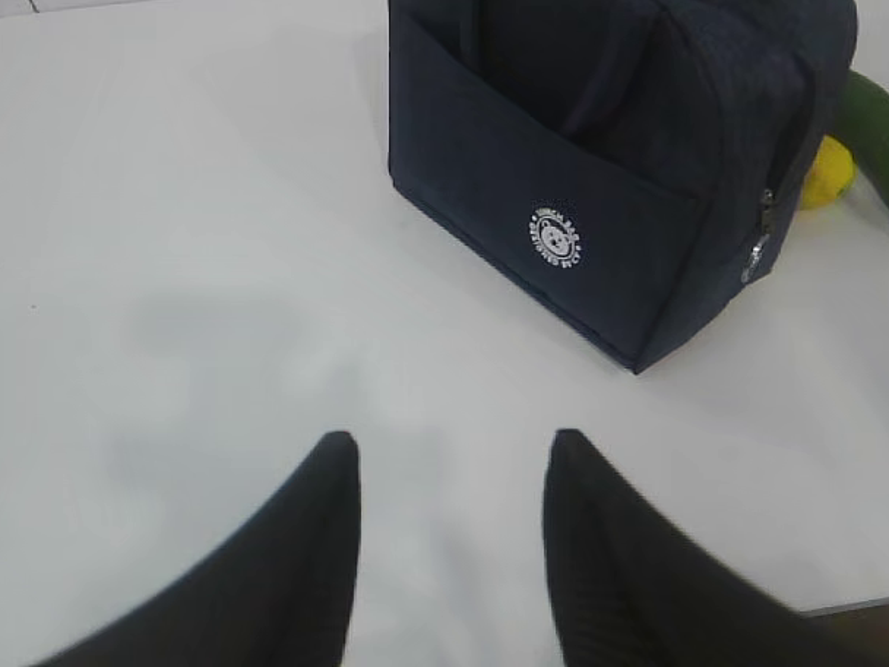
How far must the end effector move forward until its tips are level with the lunch bag located at (611, 125), in millimetres?
Answer: 214 mm ahead.
Tell me which way, left or right, the TCP should go for the lunch bag located at (611, 125).
Answer: I'm going with right.
Up or down, and how much, to bring the fingers in line with the lunch bag located at (611, 125) in the wrist camera picture, in millimetres?
Answer: 32 mm up relative to the gripper axis.
